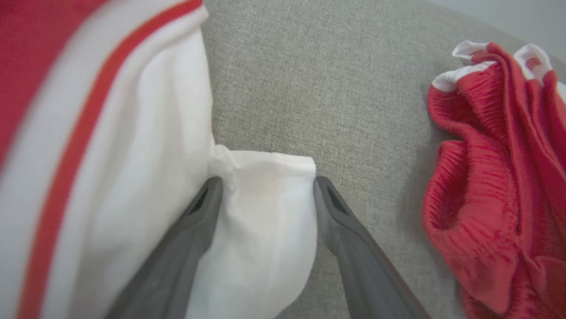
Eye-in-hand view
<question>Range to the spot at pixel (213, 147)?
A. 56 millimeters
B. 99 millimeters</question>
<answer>B</answer>
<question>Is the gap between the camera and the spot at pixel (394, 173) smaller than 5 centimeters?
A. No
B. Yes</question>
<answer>A</answer>
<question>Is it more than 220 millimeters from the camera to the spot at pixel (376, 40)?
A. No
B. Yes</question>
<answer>A</answer>
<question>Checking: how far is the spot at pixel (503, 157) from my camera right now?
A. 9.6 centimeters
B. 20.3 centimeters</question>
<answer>A</answer>
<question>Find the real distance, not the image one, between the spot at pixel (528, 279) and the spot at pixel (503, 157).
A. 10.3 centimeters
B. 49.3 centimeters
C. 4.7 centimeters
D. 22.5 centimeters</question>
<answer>C</answer>
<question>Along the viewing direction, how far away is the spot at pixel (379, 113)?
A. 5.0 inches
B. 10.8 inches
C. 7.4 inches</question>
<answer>A</answer>
